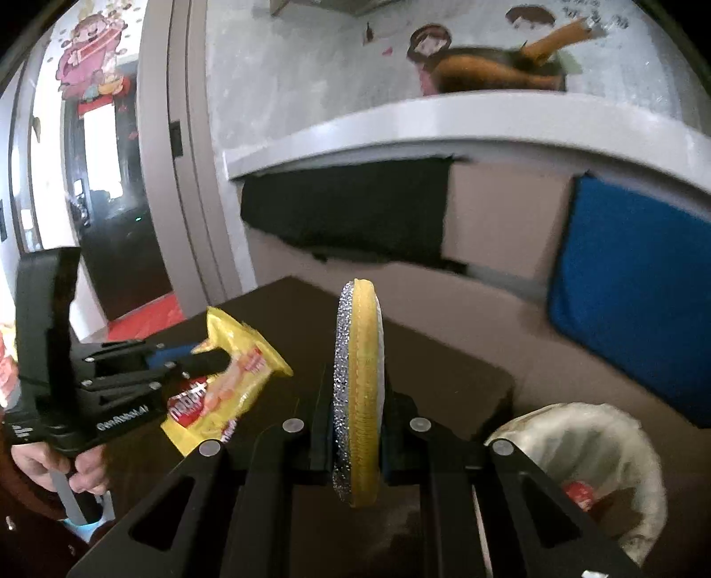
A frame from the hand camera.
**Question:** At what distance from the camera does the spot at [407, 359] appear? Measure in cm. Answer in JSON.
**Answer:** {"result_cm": 39.1}

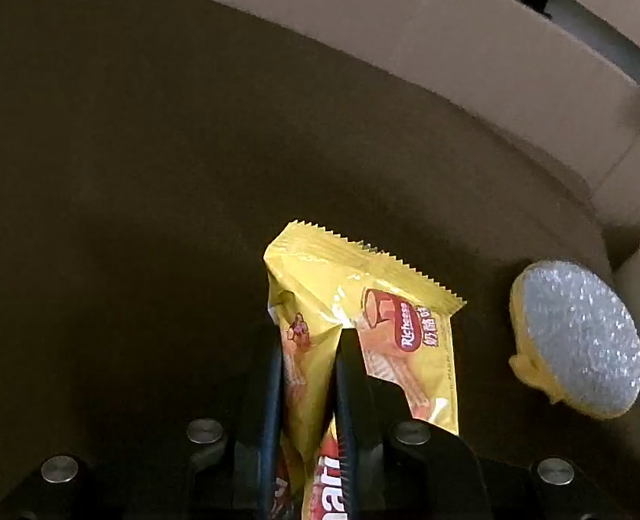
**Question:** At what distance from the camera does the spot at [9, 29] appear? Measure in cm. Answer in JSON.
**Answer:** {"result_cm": 24.9}

